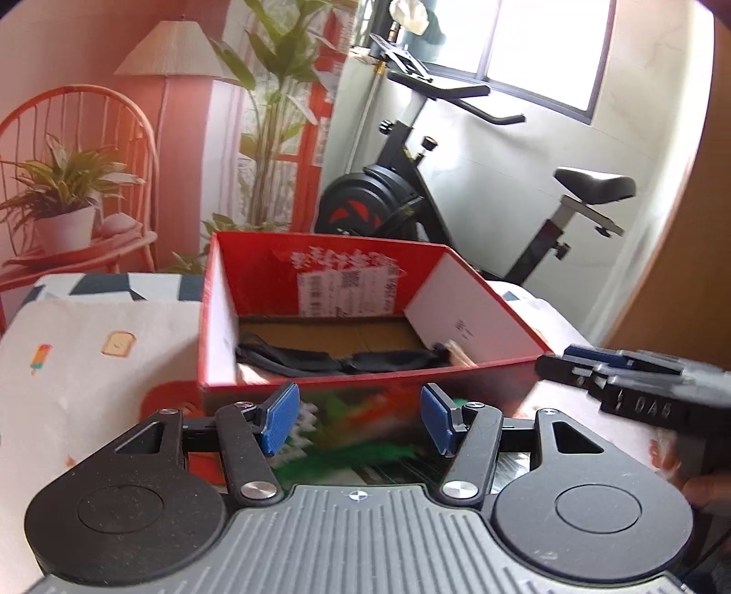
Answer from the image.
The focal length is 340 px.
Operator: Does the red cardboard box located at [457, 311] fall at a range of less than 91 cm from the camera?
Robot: Yes.
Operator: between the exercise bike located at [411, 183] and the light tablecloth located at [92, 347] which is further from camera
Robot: Of the exercise bike located at [411, 183] and the light tablecloth located at [92, 347], the one with the larger depth is the exercise bike.
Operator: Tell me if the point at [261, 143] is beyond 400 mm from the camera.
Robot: Yes.
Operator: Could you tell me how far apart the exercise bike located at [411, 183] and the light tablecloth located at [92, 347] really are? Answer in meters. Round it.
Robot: A straight line from the exercise bike located at [411, 183] to the light tablecloth located at [92, 347] would be 1.03 m long.
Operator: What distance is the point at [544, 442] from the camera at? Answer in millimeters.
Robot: Relative to the camera, the point at [544, 442] sits at a depth of 73 mm.
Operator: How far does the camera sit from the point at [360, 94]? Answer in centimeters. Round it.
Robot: The distance between the lens and the point at [360, 94] is 129 cm.
